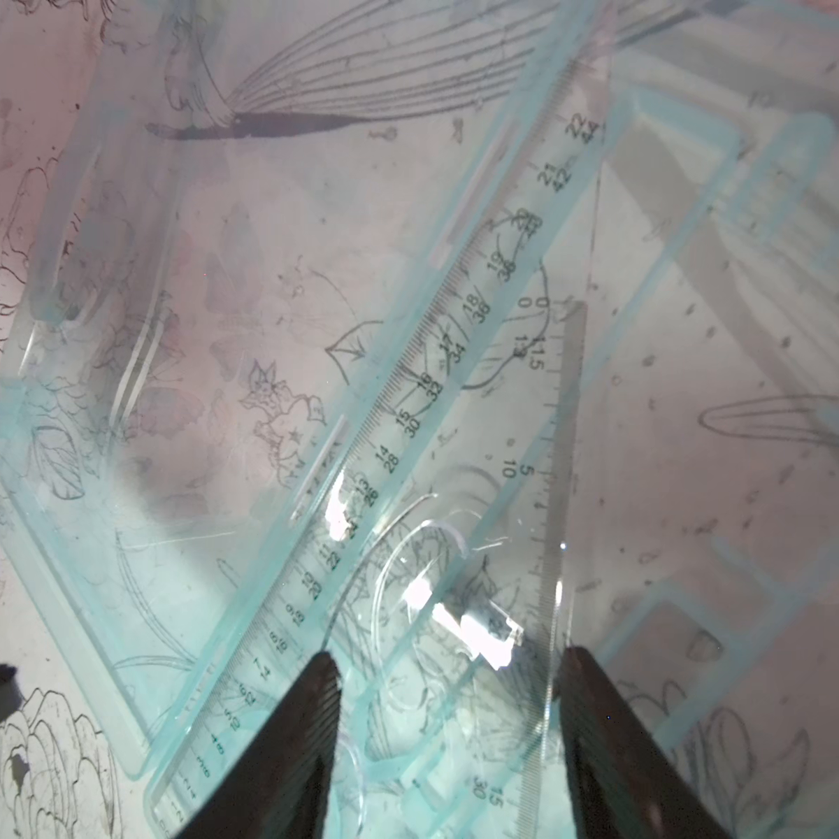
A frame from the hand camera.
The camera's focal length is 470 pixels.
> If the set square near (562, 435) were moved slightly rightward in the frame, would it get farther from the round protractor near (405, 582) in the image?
yes
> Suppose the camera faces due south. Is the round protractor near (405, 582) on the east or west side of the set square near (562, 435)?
east
